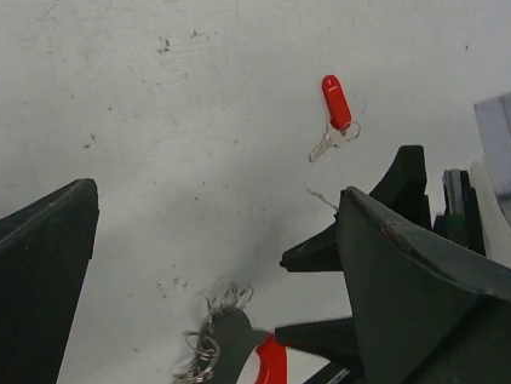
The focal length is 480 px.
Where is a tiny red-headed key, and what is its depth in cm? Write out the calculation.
Location: (337, 103)
Opposite edges: (329, 76), (343, 129)
Size in pixels = √((343 - 329)² + (129 - 76)²) = 55 px
Physical size ≈ 4.8 cm
Depth = focal length · physical size / size in pixels = 480 · 4.8 / 55 = 41.9 cm
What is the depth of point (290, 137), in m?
0.372
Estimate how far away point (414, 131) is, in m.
0.490
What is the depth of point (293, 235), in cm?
36.9
